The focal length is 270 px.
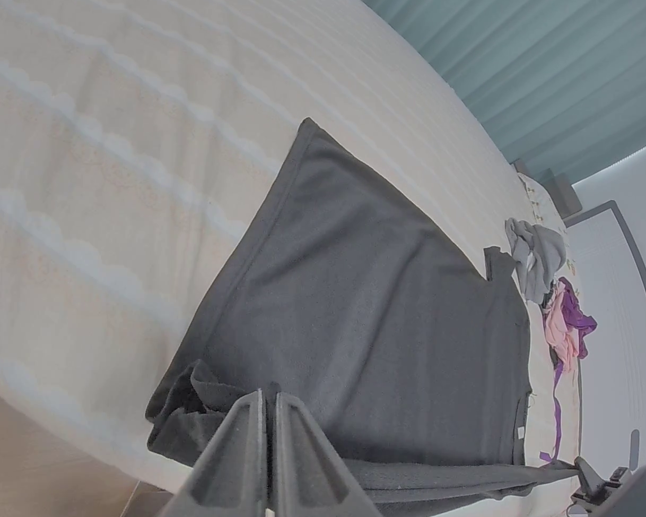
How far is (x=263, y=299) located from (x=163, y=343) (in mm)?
72

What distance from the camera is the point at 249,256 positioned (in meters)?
0.187

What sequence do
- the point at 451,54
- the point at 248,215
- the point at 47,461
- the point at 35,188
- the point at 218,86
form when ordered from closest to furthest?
the point at 47,461 → the point at 35,188 → the point at 248,215 → the point at 218,86 → the point at 451,54

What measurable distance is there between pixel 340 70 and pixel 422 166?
207 millimetres

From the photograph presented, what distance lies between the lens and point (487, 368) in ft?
1.196

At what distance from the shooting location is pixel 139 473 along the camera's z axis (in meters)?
0.104

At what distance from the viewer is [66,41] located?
0.439ft

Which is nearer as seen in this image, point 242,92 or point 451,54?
point 242,92

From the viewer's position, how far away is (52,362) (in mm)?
93

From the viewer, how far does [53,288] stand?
0.102 metres

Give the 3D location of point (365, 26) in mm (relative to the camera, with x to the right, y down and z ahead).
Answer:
(153, -677, 671)

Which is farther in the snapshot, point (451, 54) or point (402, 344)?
point (451, 54)

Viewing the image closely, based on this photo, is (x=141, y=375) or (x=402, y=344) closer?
(x=141, y=375)

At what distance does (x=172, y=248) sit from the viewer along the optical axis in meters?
0.154

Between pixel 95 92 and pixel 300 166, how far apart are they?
0.186 meters

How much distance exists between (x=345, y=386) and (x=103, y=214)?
0.680ft

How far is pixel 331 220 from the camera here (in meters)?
0.252

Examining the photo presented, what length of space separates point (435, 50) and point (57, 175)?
160.2 centimetres

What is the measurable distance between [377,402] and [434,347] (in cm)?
11.0

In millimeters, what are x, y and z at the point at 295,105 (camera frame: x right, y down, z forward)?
(-27, -172, 286)

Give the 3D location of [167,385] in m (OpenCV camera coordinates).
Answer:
(-0.083, 0.071, 0.127)

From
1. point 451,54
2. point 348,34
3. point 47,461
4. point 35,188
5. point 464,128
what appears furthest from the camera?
point 451,54

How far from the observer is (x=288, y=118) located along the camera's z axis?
0.271 meters
